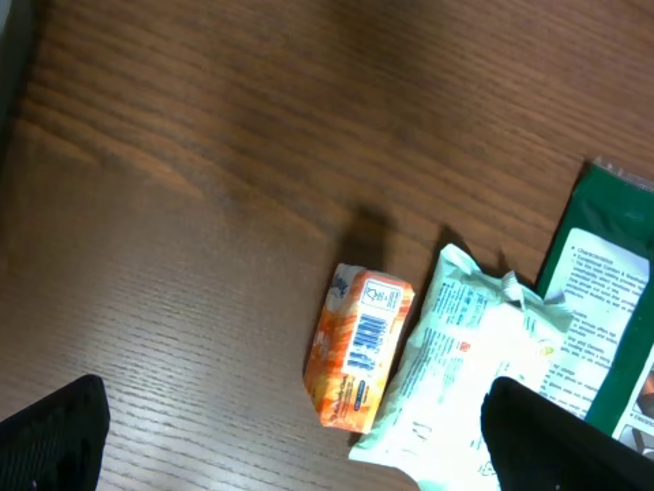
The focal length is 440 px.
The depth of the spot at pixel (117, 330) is 235 mm.
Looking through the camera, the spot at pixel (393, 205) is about 261 mm away.
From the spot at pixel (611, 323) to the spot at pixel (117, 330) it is 283 mm.
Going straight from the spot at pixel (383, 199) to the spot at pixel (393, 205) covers 7 mm.
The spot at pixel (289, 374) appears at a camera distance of 253 mm.
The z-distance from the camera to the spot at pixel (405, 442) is 243 mm.
